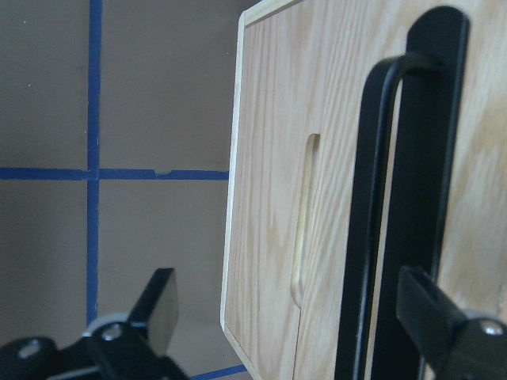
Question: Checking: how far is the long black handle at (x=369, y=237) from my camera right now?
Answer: Around 14.9 centimeters.

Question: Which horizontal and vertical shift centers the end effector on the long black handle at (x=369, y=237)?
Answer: 3.3 centimeters right / 2.1 centimeters up.

